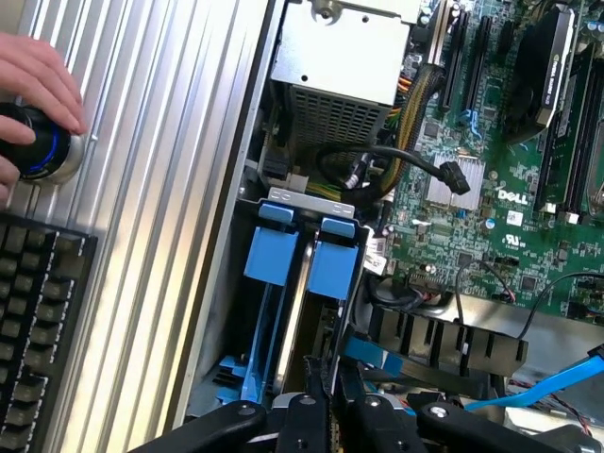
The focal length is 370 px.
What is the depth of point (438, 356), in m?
0.246
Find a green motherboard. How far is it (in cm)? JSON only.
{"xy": [533, 245], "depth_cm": 32.5}
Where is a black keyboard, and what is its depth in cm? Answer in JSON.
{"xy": [44, 259], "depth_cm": 31.8}
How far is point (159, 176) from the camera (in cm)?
35.5
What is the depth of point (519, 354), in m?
0.245
